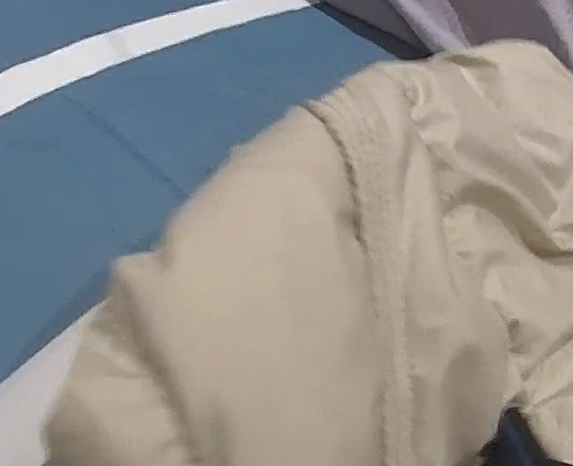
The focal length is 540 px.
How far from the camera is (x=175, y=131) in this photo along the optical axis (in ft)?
0.790

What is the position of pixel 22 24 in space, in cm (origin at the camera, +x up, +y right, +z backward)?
(11.8, -15.0, -25.8)

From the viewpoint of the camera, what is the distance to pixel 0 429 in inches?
5.39

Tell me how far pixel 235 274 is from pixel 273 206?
1.6 cm

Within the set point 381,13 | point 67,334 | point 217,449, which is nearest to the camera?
point 217,449

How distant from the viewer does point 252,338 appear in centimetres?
8.0

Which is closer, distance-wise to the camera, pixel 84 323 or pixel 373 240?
pixel 373 240

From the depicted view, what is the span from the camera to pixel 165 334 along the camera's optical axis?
2.96 inches

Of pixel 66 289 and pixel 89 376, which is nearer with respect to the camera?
pixel 89 376

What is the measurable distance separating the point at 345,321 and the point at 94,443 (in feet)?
0.152

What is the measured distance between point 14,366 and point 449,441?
0.131 metres

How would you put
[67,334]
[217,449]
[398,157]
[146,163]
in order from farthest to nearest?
[146,163], [67,334], [398,157], [217,449]

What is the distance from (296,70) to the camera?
1.009 feet

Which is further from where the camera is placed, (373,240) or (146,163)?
(146,163)

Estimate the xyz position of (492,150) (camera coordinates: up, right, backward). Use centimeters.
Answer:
(2.3, 5.4, -13.4)

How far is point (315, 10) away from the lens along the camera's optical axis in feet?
1.217

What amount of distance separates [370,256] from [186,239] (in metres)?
0.035

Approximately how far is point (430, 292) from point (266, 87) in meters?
0.207

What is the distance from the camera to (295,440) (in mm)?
77

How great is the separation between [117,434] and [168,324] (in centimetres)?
1.8

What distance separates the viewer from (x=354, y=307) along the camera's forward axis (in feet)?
0.308

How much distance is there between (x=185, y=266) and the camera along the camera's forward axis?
0.270ft

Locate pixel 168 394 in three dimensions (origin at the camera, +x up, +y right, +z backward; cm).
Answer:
(-2.2, -1.7, -7.3)
